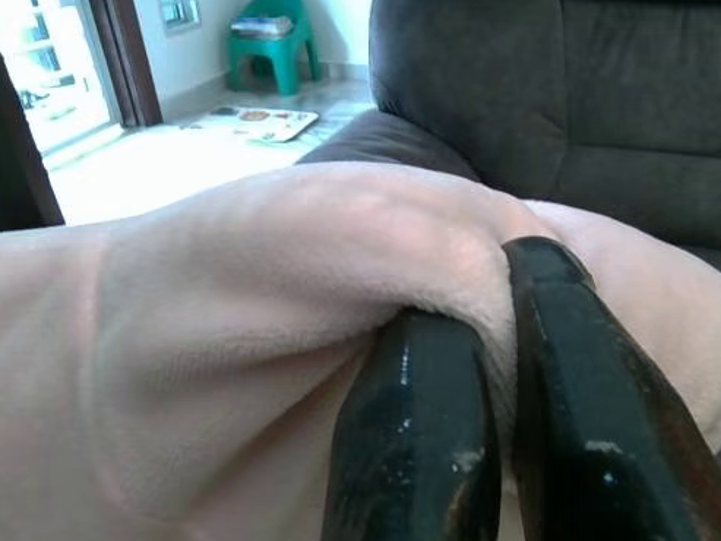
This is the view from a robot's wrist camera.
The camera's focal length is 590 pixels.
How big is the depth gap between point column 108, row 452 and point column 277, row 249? Approximately 2.3 centimeters.
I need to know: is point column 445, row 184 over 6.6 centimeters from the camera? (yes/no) Yes
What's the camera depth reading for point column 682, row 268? Somewhere near 10.1 centimeters.
